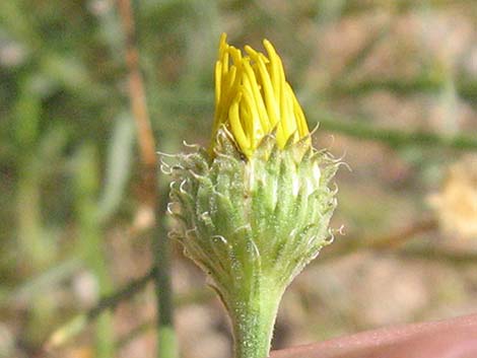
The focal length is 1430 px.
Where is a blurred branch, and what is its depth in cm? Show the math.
Position in the image: (379, 240)
Endpoints: (315, 261), (436, 224)
Span in the image = √((436 − 315)² + (261 − 224)²) = 127 px
Physical span ≈ 1.2 cm
Distance from the camera = focal length × physical span ÷ span in the image = 1430 × 1.2 ÷ 127 = 13.5 cm
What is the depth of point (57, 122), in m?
0.152
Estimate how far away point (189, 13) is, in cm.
15.2
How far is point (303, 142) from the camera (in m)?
0.089
